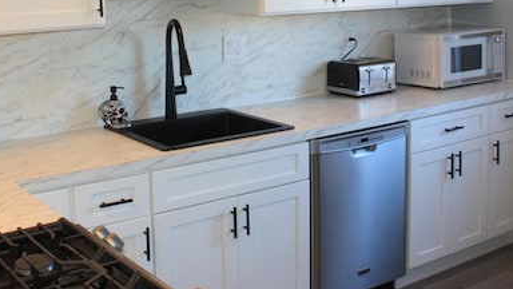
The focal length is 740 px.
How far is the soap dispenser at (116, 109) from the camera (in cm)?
334.2
